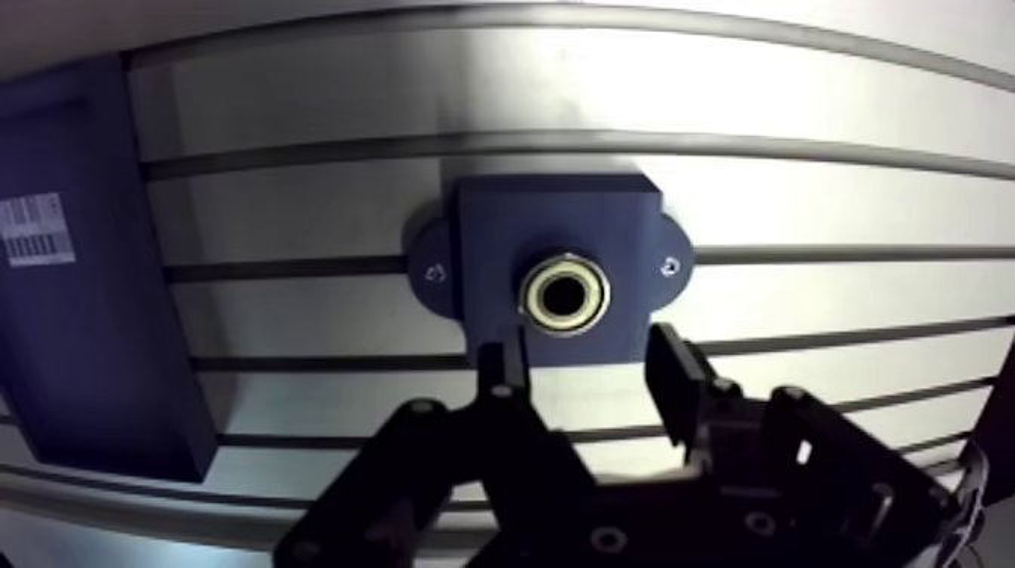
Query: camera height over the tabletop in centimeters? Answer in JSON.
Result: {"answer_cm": 21.9}
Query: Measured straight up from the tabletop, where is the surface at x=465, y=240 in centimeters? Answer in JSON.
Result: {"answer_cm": 2.4}
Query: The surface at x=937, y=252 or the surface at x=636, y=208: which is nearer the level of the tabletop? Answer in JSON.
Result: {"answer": "surface at x=937, y=252"}
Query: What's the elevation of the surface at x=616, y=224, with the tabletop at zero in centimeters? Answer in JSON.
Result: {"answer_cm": 2.4}
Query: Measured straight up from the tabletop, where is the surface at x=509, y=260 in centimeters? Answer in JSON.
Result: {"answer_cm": 2.4}
